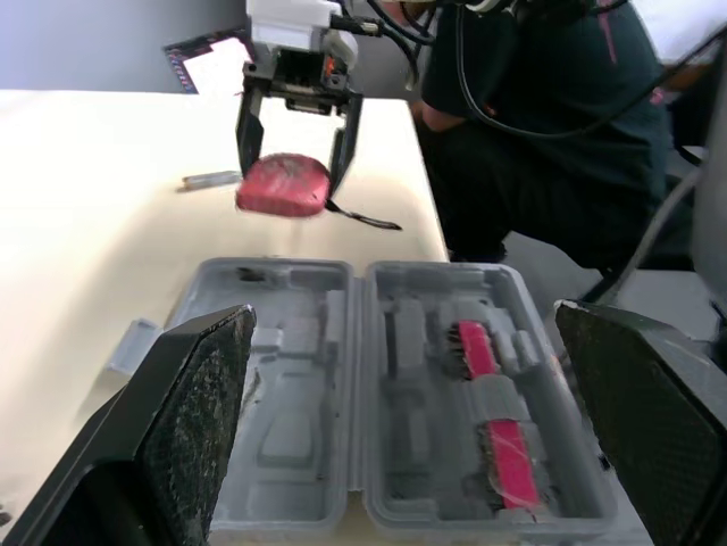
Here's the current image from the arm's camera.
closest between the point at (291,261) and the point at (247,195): the point at (247,195)
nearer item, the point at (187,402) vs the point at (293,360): the point at (187,402)
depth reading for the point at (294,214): 28.9 cm
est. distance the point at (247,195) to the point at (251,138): 4.7 cm
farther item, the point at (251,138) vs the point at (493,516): the point at (251,138)
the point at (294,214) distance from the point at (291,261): 6.8 cm
